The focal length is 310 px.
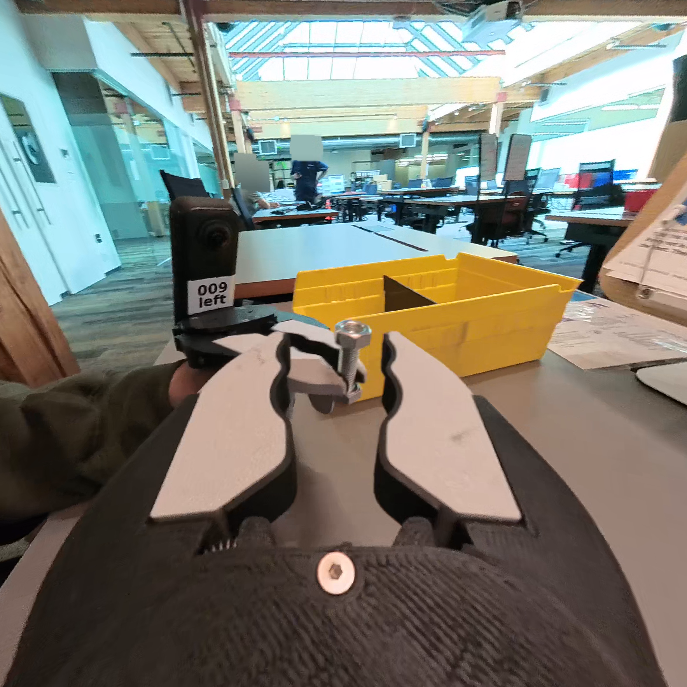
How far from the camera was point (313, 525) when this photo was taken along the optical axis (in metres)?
0.212

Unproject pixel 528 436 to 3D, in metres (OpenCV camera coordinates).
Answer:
(0.166, 0.083, 0.282)

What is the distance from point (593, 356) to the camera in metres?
0.402

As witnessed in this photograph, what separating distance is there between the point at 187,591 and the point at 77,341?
10.464 ft

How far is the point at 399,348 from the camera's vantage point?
11.4 centimetres

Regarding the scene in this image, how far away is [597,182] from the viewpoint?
363.4cm

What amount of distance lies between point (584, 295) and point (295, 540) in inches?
26.71

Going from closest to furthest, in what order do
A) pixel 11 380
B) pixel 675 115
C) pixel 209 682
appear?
pixel 209 682 → pixel 11 380 → pixel 675 115

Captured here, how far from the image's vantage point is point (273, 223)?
2931 millimetres

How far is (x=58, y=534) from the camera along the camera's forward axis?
21.4 centimetres

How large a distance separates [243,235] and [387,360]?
1.519 metres

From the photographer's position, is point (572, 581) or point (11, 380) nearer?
point (572, 581)

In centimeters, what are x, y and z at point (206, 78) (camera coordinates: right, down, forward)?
(-180.0, -349.4, 421.2)

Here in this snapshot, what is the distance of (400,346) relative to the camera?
115 millimetres

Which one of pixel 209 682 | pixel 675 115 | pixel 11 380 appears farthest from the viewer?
pixel 675 115

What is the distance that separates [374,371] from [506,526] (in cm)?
26.0

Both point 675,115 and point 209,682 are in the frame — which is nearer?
point 209,682

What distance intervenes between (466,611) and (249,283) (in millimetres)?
665

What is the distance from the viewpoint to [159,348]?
7.324 feet

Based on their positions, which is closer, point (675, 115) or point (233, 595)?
point (233, 595)

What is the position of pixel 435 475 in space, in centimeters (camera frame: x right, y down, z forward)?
(2.1, 2.9, 6.9)

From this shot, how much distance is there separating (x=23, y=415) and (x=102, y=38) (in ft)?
19.892

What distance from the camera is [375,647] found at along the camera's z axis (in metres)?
0.041
